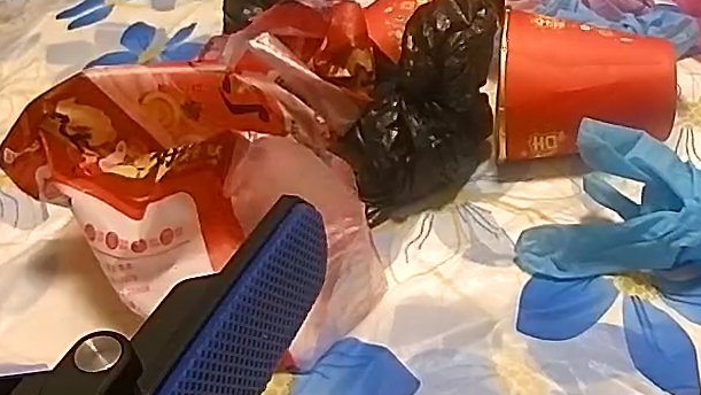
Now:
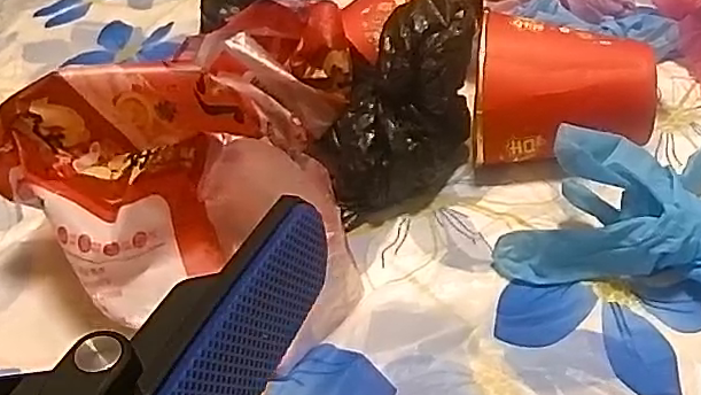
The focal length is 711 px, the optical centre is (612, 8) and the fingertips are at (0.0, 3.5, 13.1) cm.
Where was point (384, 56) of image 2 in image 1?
[407, 55]
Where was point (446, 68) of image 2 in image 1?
[469, 66]
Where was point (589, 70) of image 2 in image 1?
[610, 66]
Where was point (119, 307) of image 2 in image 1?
[146, 302]
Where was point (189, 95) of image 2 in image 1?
[214, 95]
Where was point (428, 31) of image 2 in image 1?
[450, 30]
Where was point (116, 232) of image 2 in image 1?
[143, 229]
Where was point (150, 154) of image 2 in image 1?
[177, 152]
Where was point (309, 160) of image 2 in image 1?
[333, 157]
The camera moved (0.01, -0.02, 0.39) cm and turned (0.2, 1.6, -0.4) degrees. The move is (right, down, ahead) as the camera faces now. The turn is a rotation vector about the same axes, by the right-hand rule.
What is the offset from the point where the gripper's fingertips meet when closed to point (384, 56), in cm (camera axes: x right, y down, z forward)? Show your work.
In image 1: (407, 55)
Lens distortion: small
With the camera's turn undone = (407, 55) rotated by (-0.2, -1.6, 0.4) degrees = (385, 56)
Shift in x = 385 − 384 = 1 px, too small to triangulate
Estimated depth ≈ 30.5 cm
Right of the camera ≈ -10.2 cm
Down from the camera ≈ 2.1 cm
From the fingertips = (right, down, depth) − fingertips = (-10.2, 2.1, 30.5) − (0.0, 3.5, 13.1) = (-10.2, -1.4, 17.4) cm
Between the fingers? no
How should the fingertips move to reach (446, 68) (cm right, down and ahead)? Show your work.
In image 1: (469, 66)
Lens distortion: small
With the camera's turn undone = (469, 66) rotated by (-0.2, -1.6, 0.4) degrees = (448, 68)
Shift in x = 448 − 446 = 2 px, too small to triangulate
Estimated depth ≈ 30.6 cm
Right of the camera ≈ -7.3 cm
Down from the camera ≈ 2.6 cm
From the fingertips = (right, down, depth) − fingertips = (-7.3, 2.6, 30.6) − (0.0, 3.5, 13.1) = (-7.3, -0.9, 17.5) cm
Between the fingers? no
